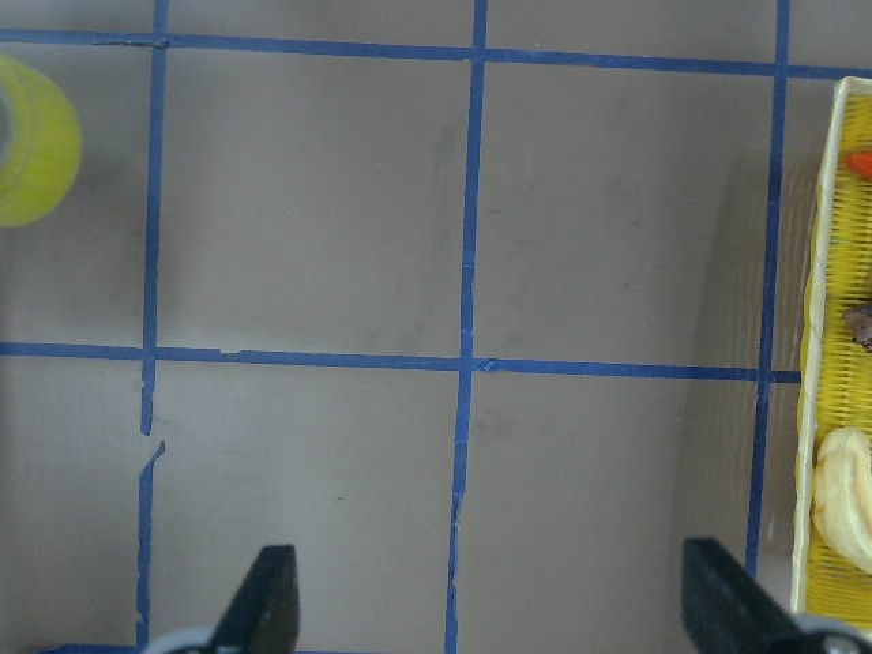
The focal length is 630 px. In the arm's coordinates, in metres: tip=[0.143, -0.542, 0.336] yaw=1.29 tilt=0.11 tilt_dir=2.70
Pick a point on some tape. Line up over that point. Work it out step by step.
Tape: at (41, 156)
Going straight down, the gripper lands at: (449, 408)
Error right in the picture ≈ -0.266 m
Error up in the picture ≈ 0.180 m
Picture right, in the arm's axes = (cos(yaw), sin(yaw)) = (cos(1.29), sin(1.29)) = (0.277, 0.961)
Picture up, in the arm's axes = (-sin(yaw), cos(yaw)) = (-0.961, 0.277)
Move = error right × picture right + error up × picture up = -0.266 × (0.277, 0.961) + 0.180 × (-0.961, 0.277) = (-0.247, -0.206) m
Goal = tip + move = (0.143, -0.542) + (-0.247, -0.206) = (-0.104, -0.748) m
Distance to move = √((-0.247)² + (-0.206)²) = 0.322 m
Lined up to begin with (within 0.02 m)? 0.322 ≥ 0.02, so no
